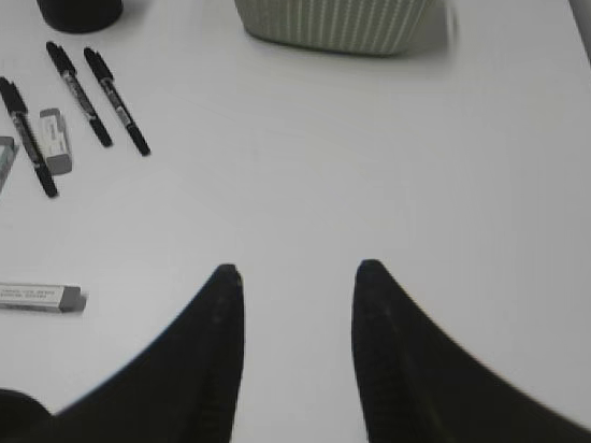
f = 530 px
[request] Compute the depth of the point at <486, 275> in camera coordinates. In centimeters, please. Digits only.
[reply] 38
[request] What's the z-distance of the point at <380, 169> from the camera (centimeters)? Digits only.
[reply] 42
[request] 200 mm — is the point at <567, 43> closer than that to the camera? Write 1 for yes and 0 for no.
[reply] 0
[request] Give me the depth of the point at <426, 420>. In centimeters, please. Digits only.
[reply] 7
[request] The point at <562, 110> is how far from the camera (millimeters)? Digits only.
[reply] 472
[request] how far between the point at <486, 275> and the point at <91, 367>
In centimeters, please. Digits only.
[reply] 27
